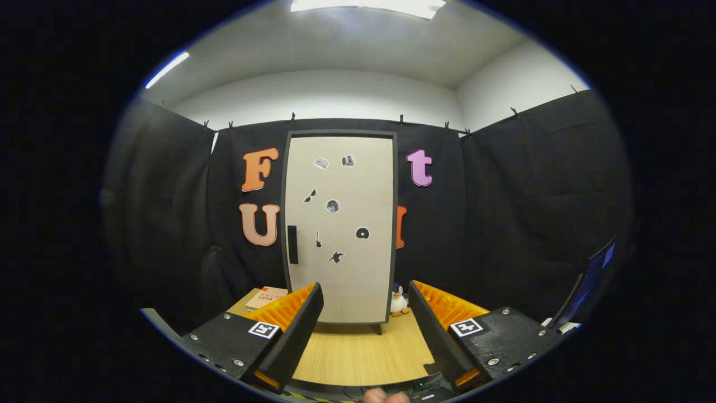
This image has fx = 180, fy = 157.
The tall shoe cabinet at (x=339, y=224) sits 57 centimeters from the camera.
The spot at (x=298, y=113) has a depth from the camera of 137 centimeters.
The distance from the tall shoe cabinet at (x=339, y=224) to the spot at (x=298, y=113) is 141 centimeters.
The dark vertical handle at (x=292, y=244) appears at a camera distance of 53 centimeters.
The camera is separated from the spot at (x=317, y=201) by 56 centimeters.
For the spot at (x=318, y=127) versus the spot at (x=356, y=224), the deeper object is the spot at (x=318, y=127).
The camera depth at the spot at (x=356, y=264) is 58 centimeters.
